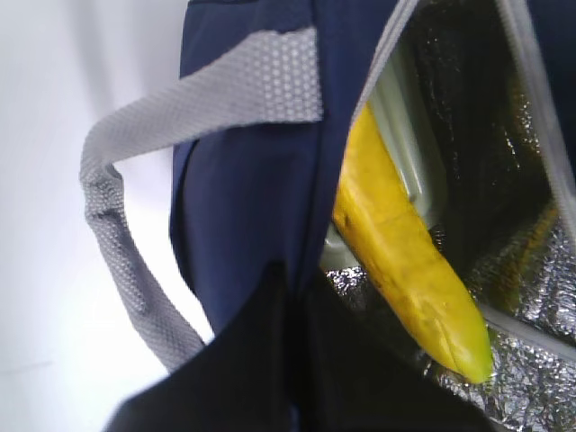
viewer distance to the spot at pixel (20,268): 29.0 cm
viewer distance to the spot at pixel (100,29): 28.0 cm
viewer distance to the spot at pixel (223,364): 7.0 cm
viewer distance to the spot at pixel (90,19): 27.8 cm
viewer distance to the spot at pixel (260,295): 9.7 cm
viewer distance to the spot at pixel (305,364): 9.4 cm
